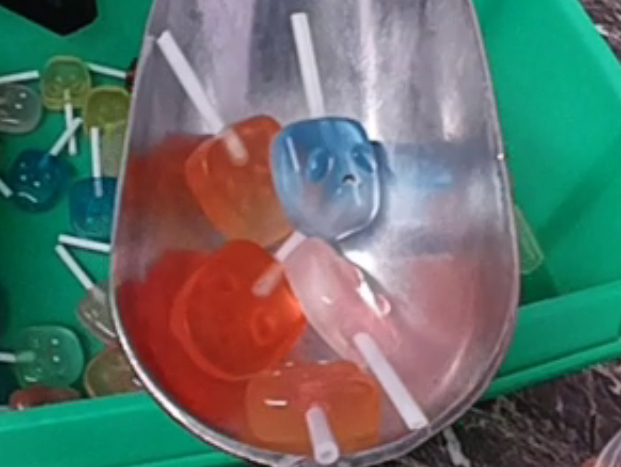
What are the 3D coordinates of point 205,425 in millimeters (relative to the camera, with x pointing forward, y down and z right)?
(92, 25, -13)

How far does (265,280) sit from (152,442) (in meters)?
0.096

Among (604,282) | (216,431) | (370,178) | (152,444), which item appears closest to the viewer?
(216,431)

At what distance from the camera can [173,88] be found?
0.115m

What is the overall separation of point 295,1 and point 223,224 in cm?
4.3

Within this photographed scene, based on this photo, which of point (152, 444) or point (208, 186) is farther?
point (152, 444)

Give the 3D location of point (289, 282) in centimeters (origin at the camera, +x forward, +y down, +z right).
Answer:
(10.7, 0.7, -0.3)

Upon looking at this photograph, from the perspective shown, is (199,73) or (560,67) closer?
(199,73)

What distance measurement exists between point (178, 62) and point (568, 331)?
0.159 metres

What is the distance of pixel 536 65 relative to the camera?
0.261m

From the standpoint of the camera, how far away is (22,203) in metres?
0.243

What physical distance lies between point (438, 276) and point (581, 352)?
14.4 centimetres

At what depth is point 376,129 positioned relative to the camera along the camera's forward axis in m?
0.116

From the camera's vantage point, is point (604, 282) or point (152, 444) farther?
point (604, 282)

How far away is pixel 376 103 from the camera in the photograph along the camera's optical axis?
11.8 centimetres

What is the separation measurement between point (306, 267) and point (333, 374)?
17 millimetres

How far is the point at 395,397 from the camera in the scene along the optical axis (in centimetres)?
9.6

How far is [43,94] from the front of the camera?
263mm

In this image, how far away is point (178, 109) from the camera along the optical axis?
4.49 inches

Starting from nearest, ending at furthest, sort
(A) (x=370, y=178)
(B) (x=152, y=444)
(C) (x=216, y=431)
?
(C) (x=216, y=431) → (A) (x=370, y=178) → (B) (x=152, y=444)

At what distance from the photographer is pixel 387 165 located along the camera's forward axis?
0.374 feet

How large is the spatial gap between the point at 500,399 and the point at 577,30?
0.448 ft

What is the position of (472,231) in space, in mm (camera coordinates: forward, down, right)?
(105, 0, 24)
